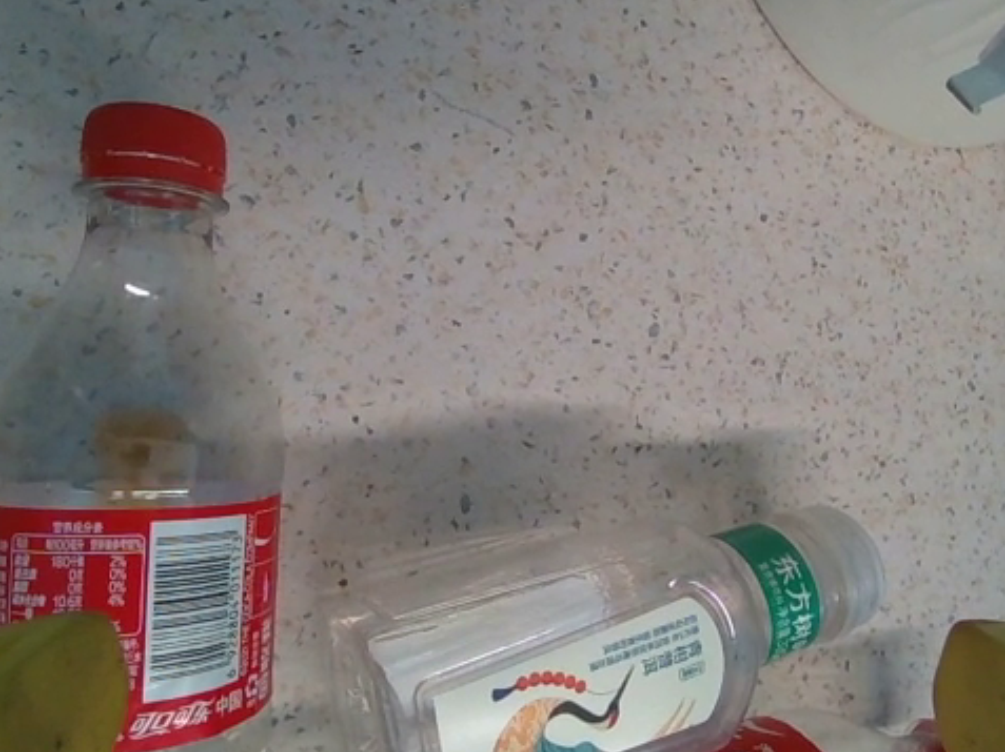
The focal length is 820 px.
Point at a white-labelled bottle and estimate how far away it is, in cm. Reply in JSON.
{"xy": [523, 677], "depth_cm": 18.4}
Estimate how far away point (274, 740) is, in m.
0.219
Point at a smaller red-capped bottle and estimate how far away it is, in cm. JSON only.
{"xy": [125, 466], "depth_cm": 15.7}
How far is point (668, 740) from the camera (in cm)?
20.0
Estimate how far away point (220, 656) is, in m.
0.161
